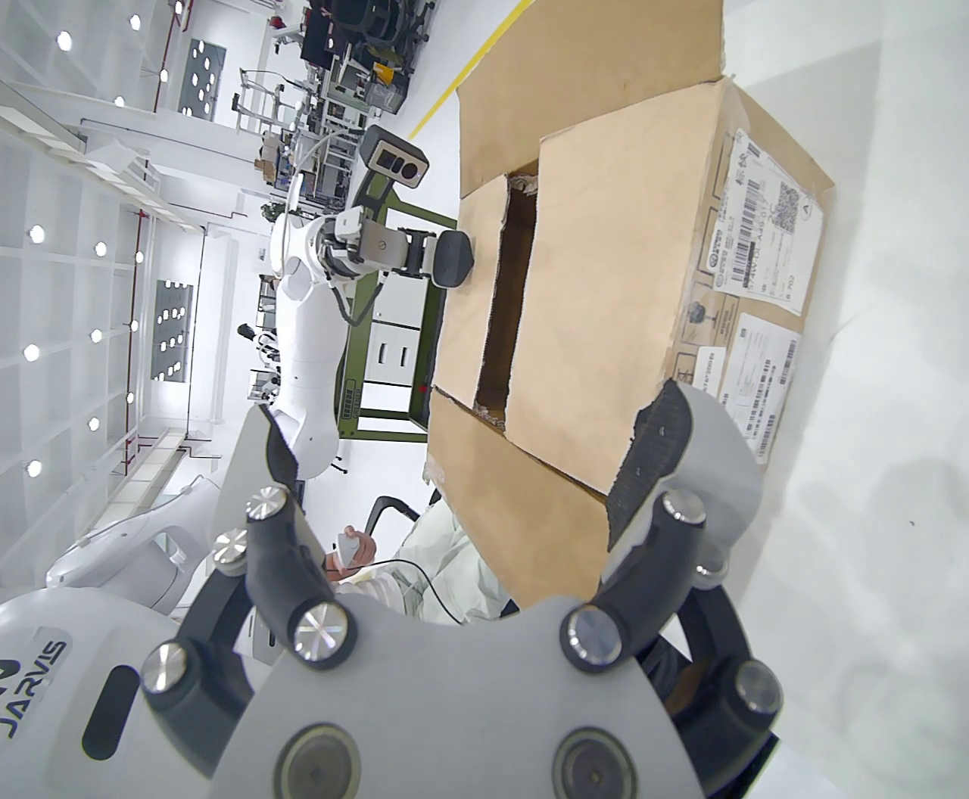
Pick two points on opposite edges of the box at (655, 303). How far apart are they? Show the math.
Actual span: about 30.0 cm
Endpoints: (461, 286), (804, 316)
Span in pixels = sqrt((804 - 461)^2 + (316 - 286)^2) = 344 px
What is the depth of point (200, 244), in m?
6.037
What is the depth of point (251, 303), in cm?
600.9
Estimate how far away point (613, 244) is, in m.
0.218
